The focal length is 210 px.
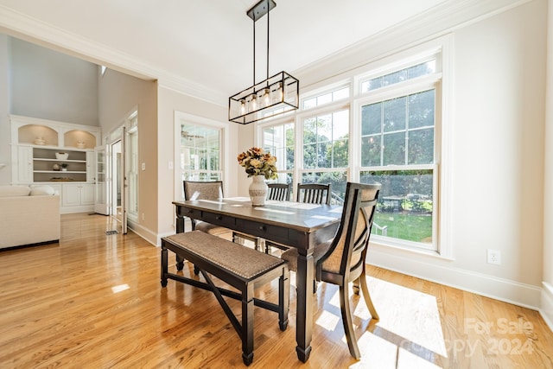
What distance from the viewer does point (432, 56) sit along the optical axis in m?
2.21

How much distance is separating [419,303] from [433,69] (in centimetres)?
231

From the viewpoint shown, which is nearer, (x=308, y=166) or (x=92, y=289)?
(x=92, y=289)

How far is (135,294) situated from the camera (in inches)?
72.9

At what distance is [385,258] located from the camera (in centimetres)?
242

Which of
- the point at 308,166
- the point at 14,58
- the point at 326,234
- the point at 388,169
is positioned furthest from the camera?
the point at 14,58

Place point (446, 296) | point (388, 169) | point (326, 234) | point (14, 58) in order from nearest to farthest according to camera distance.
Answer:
point (326, 234) < point (446, 296) < point (388, 169) < point (14, 58)

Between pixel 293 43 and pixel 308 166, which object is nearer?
pixel 293 43

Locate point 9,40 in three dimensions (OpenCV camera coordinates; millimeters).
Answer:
(-6804, -3672, 5305)

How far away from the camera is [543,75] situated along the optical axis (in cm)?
163

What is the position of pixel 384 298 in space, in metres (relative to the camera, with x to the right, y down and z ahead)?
(0.94, 0.99, 1.81)

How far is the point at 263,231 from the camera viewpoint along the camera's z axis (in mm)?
1427

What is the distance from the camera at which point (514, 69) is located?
173cm

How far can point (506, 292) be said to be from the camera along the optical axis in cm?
176

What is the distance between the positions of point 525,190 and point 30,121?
9.46 meters

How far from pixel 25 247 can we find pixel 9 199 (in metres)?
0.74

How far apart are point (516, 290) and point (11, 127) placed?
9.59 m

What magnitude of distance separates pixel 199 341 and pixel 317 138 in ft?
9.09

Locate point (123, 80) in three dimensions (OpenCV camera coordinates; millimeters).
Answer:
(-3279, -2217, 4457)

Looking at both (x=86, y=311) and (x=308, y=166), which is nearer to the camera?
(x=86, y=311)

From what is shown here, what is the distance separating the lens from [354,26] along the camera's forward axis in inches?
89.5

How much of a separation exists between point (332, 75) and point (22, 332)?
3.80 m

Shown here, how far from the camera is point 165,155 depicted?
131 inches
